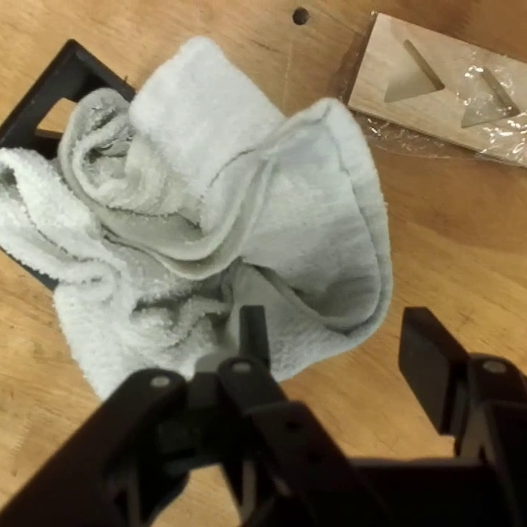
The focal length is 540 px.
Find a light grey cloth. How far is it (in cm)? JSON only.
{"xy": [202, 209], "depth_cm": 19.0}
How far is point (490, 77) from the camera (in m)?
0.309
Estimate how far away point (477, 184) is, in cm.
34.0
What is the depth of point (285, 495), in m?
0.081
